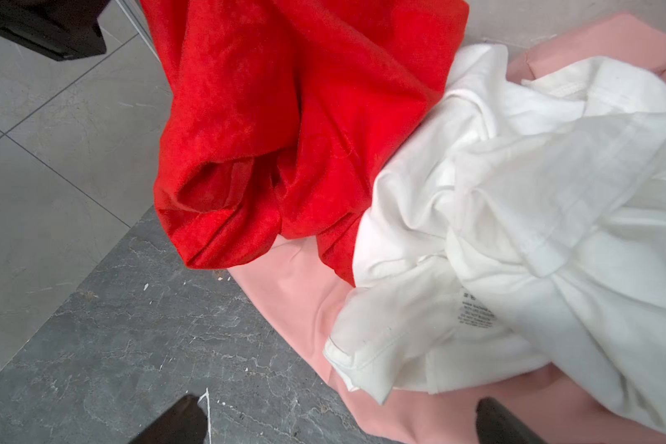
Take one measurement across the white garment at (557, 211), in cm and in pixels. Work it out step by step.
Real size ≈ 20.1 cm
Edge pixels: (539, 364), (575, 64)
Apparent size = √((575 - 539)² + (364 - 64)²) = 302 px
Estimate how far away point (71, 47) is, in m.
0.130
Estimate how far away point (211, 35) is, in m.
0.115
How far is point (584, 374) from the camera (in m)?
0.148
